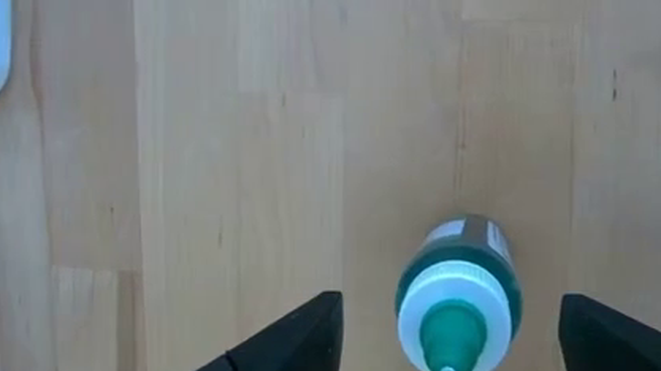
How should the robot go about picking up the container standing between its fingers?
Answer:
Close the fingers gently around its sides and keep it upright so that it doesn't tip or leak.
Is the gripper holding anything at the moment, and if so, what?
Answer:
Nothing, its fingers are open
Do you think point (157, 256) or the green-capped bottle seen at (455, 316) is closer to the camera? Tell me briefly.
Answer:
The green-capped bottle seen at (455, 316) is the nearer one.
please estimate depth for point (248, 349)
No need to be exact. Tell me briefly.
Answer:
Roughly 78 mm.
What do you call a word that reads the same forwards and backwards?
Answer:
A palindrome
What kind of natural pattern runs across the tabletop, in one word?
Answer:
Woodgrain
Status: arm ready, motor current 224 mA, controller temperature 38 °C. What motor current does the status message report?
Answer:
The reported motor current is 224 mA.
Give me the difference in range between point (446, 81) and point (447, 359), the first being farther. No need to be exact. Tell me briefly.
Answer:
Just about 111 mm.
